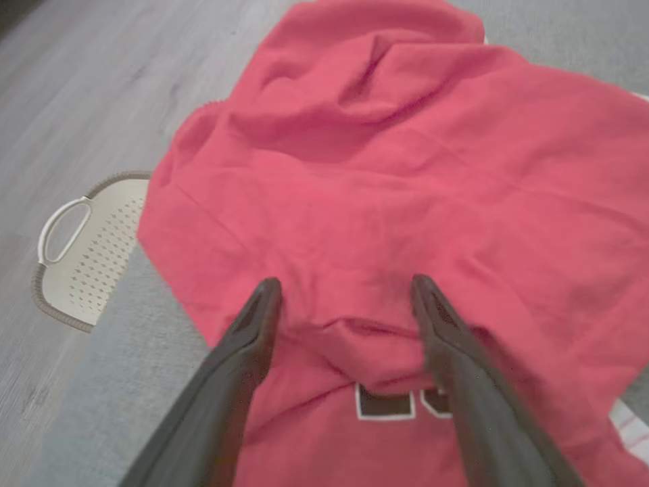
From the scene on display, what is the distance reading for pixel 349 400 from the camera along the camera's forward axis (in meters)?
0.098

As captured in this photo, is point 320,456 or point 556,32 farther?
point 556,32

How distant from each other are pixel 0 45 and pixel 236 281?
185.8 centimetres

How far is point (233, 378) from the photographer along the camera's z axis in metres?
0.071

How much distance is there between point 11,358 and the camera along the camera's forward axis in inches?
23.12

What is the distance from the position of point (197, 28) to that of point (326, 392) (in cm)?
121.7

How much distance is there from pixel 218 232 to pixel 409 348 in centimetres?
7.7

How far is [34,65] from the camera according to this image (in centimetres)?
113.6

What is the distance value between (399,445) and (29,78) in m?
1.523

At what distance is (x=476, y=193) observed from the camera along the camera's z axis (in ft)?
0.406

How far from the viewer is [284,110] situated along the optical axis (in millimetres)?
138

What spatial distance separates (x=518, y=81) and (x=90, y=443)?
240mm

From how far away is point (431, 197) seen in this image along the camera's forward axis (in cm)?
11.6

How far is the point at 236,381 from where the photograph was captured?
71mm

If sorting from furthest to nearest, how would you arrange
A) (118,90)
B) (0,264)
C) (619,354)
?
1. (118,90)
2. (0,264)
3. (619,354)

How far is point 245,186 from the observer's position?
12.6 cm

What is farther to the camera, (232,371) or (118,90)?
(118,90)

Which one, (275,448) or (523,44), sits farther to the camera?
(523,44)

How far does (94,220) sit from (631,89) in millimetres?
645

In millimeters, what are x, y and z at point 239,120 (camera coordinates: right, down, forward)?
(-35, -51, 141)

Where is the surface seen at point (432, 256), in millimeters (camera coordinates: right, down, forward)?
(36, 4, 109)

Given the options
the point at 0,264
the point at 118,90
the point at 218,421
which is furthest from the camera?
the point at 118,90

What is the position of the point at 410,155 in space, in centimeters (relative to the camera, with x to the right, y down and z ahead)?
(3.5, -3.6, 13.6)
